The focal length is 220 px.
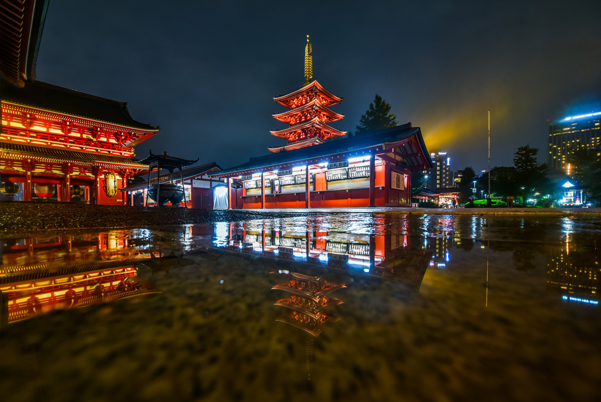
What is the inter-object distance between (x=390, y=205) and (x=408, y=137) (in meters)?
3.80

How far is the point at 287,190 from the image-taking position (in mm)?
16594

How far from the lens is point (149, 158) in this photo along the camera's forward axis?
29.7 feet

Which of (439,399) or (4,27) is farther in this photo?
(4,27)

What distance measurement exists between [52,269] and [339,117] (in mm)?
23901

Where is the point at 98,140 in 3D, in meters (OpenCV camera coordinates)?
(-12.39, -3.70, 13.58)

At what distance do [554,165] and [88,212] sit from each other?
11186 cm

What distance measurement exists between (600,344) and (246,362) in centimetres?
71

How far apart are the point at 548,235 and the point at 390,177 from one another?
1095cm

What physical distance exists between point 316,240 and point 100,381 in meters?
1.74

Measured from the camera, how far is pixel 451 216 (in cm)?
613

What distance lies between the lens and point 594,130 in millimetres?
63531

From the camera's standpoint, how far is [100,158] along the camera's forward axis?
1277cm

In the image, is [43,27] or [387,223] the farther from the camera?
[43,27]

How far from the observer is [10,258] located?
52.4 inches

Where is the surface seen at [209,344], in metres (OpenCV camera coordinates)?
(-0.18, 0.28, 0.44)

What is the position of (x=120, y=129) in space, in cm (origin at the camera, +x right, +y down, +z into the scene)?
(-1117, -443, 1372)

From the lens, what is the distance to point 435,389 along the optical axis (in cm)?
33

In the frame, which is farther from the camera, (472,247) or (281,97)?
(281,97)

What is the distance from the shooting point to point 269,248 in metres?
1.56

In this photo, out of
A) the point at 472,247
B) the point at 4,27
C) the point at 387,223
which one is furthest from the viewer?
the point at 4,27

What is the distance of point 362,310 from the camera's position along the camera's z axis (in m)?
0.59

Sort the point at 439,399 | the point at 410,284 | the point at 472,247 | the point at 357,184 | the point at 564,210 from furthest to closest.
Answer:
the point at 357,184 > the point at 564,210 > the point at 472,247 > the point at 410,284 > the point at 439,399
